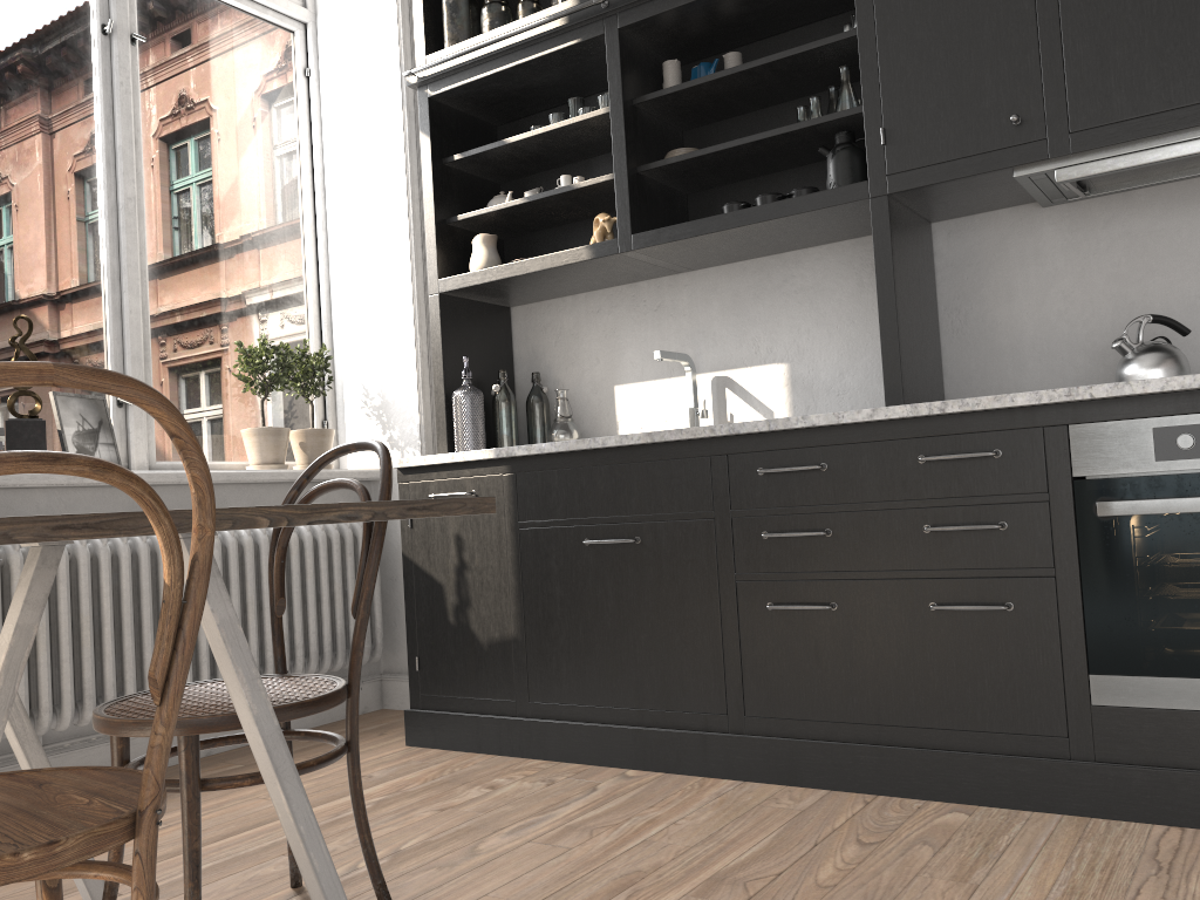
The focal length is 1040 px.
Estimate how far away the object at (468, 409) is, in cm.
361.0
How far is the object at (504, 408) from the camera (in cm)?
367.2
